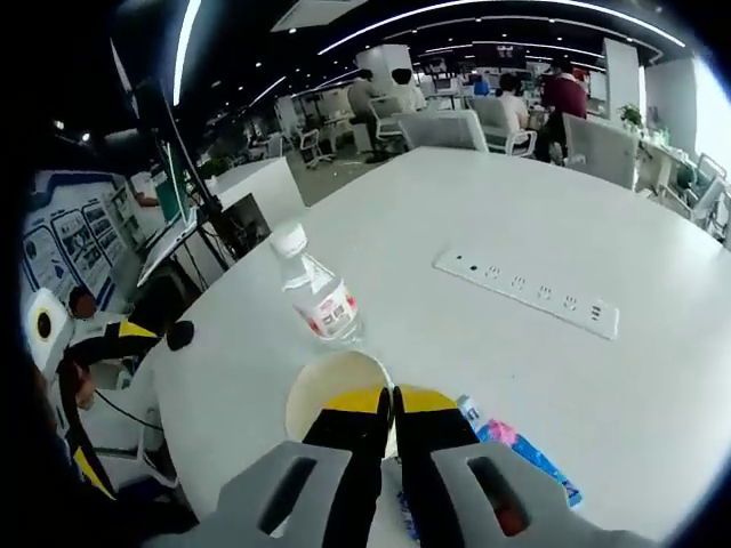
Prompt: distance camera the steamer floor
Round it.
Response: Not visible.

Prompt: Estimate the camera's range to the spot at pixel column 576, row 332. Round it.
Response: 9 inches.

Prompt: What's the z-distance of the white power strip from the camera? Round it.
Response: 12 inches.

